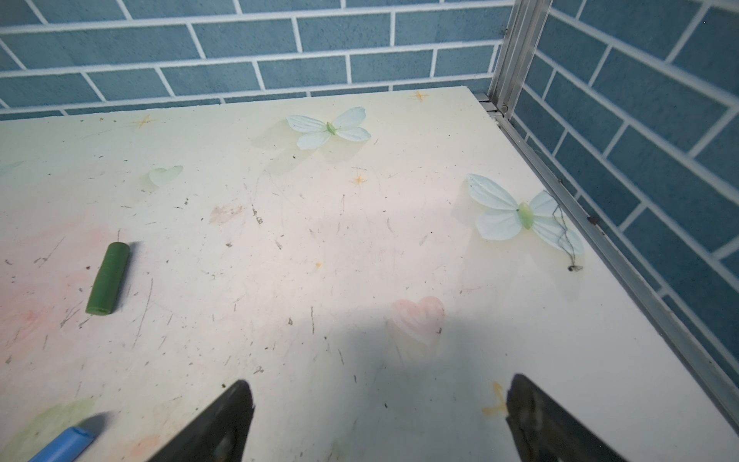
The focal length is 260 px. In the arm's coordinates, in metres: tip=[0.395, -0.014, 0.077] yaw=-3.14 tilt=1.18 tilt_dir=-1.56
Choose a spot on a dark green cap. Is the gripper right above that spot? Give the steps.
Dark green cap: at (107, 280)
Going straight down, the gripper lands at: (376, 423)
Offset right in the image ~ -0.195 m
Offset up in the image ~ 0.082 m
Image right, in the arm's axes = (cos(yaw), sin(yaw)) = (cos(-3.14), sin(-3.14)) = (-1.000, -0.002)
Image up, in the arm's axes = (-sin(yaw), cos(yaw)) = (0.002, -1.000)
Move = offset right * image right + offset up * image up = -0.195 * (-1.000, -0.002) + 0.082 * (0.002, -1.000) = (0.195, -0.082) m
New position = tip + move = (0.395, -0.014) + (0.195, -0.082) = (0.590, -0.096) m
Length of the move = sqrt(0.195**2 + (-0.082)**2) = 0.212 m
Lined up (within 0.02 m)? 0.212 >= 0.02, so no
